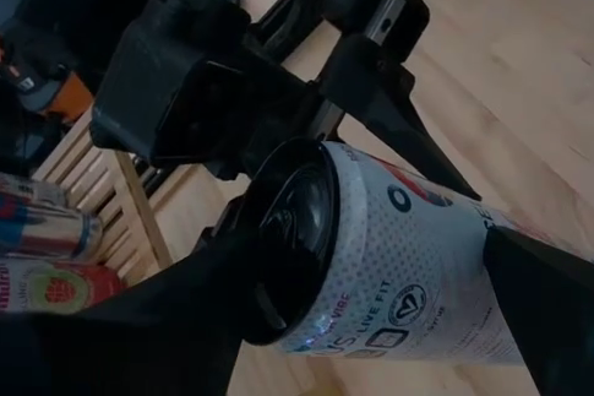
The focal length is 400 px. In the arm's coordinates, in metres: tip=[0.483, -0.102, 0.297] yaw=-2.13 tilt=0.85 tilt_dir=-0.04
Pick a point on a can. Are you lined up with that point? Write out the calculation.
Can: at (9, 226)
Going straight down, the gripper lands at: (384, 248)
Error right in the picture: about -0.351 m
Error up in the picture: about 0.056 m
Picture right, in the arm's axes = (cos(yaw), sin(yaw)) = (cos(-2.13), sin(-2.13)) = (-0.531, -0.848)
Picture up, in the arm's axes = (-sin(yaw), cos(yaw)) = (0.848, -0.531)
Move = error right * picture right + error up * picture up = -0.351 * (-0.531, -0.848) + 0.056 * (0.848, -0.531) = (0.234, 0.268) m
Target = tip + move = (0.483, -0.102) + (0.234, 0.268) = (0.717, 0.166) m
Distance to move = sqrt(0.234^2 + 0.268^2) = 0.356 m
Lined up (within 0.02 m)? 0.356 >= 0.02, so no
